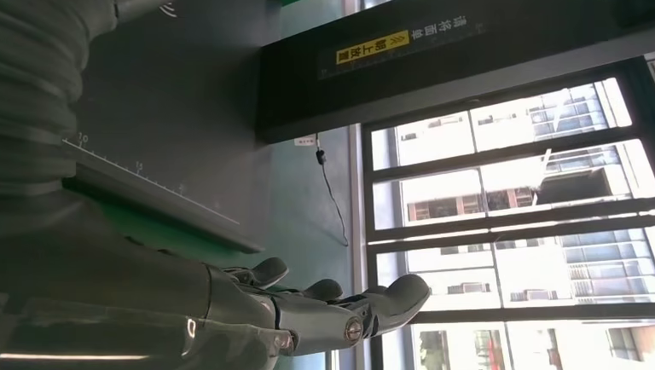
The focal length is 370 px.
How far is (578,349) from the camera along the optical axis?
7.376 ft

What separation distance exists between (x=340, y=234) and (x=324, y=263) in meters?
0.11

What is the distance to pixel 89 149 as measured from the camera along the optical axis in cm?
25.5

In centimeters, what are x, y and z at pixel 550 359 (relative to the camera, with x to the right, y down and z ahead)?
(142.4, 111.4, 228.9)

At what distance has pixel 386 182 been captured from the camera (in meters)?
3.14

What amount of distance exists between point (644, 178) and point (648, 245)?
419 millimetres

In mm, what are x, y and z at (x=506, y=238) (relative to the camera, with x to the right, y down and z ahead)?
(1277, 382, 2602)

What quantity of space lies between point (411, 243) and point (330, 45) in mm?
2598

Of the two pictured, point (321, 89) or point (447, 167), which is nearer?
point (321, 89)

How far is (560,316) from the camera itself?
2328mm

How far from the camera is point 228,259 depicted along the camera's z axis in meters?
0.42

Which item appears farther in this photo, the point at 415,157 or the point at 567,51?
the point at 415,157

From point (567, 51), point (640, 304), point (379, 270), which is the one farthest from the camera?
point (379, 270)

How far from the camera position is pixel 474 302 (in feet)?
8.41

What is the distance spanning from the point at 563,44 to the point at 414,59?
135mm

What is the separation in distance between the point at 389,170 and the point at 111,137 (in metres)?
2.96

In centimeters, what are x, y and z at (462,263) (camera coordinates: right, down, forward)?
(99.4, 58.1, 267.7)

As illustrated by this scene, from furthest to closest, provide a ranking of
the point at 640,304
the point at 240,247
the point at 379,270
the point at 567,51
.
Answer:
the point at 379,270 > the point at 640,304 > the point at 240,247 > the point at 567,51

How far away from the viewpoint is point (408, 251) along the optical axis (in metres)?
2.88

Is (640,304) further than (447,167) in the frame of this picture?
No

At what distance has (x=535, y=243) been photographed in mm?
2523

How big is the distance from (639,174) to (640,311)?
33.60 inches

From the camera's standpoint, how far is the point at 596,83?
2616 millimetres
